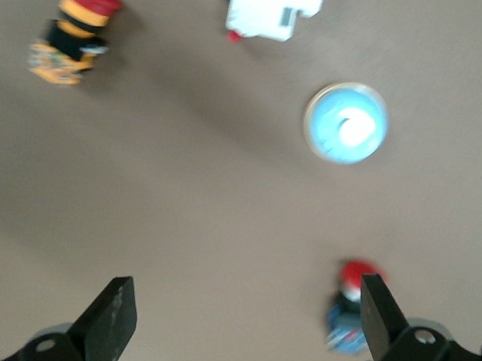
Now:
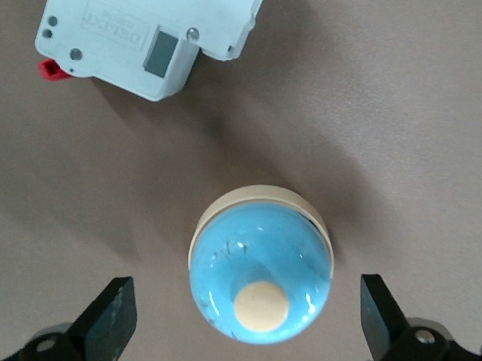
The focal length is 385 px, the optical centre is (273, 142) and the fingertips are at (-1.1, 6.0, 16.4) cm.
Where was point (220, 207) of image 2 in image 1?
[320, 94]
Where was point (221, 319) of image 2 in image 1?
[332, 146]
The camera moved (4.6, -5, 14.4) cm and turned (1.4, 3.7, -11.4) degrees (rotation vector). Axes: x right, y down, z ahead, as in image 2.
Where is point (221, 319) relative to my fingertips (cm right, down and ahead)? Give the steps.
Same point in image 1: (332, 146)
Lens distortion: small
Without the rotation = (332, 146) rotated by (-1.4, -3.7, 11.4) degrees = (304, 164)
Parallax in y = 164 - 319 = -155 px
Pixels from centre = 164 - 142 = 22 px
Depth = (focal length * move down - pixels from centre * move ahead) / parallax = (385 * (-5) - 22 * 14.4) / (-155) = (-1925 - 316.8) / (-155) = -2241.8 / (-155) = 14.5 cm
Right of the camera = (x - centre x) * depth / focal length = (221 - 273) * 14.5 / 385 = -2.0 cm
Down from the camera = (y - centre y) * depth / focal length = (319 - 142) * 14.5 / 385 = 6.7 cm
From the fingertips = (right, down, depth) - fingertips = (-2.0, 6.7, 14.5) - (-1.1, 6.0, 16.4) = (-0.9, 0.7, -1.9) cm
Would closing now pinch that exact spot? yes
